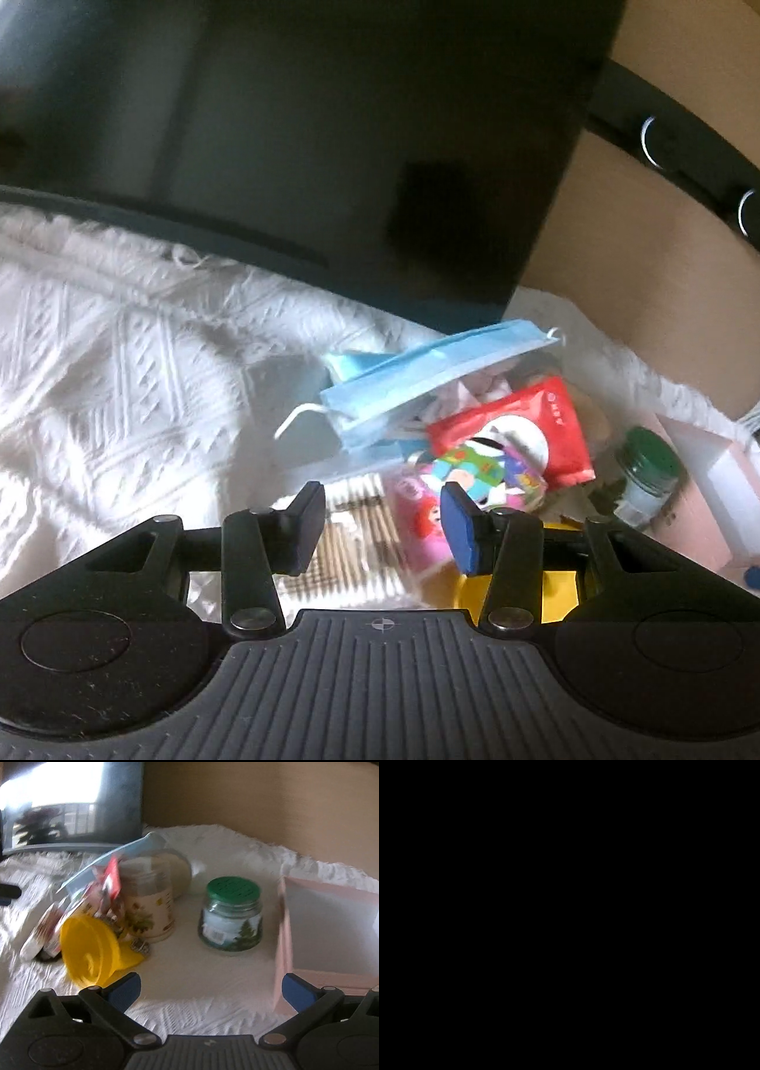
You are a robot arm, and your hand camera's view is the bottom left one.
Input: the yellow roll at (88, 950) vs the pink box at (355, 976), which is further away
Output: That's the yellow roll.
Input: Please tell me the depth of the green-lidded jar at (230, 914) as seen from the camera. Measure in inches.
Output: Somewhere near 9.3 in.
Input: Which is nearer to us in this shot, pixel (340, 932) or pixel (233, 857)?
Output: It's pixel (340, 932).
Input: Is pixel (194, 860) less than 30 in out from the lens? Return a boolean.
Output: True
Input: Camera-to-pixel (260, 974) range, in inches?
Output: It's 9.5 in away.
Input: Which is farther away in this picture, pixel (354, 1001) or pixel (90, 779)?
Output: pixel (90, 779)
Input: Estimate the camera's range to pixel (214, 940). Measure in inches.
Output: 10.0 in.
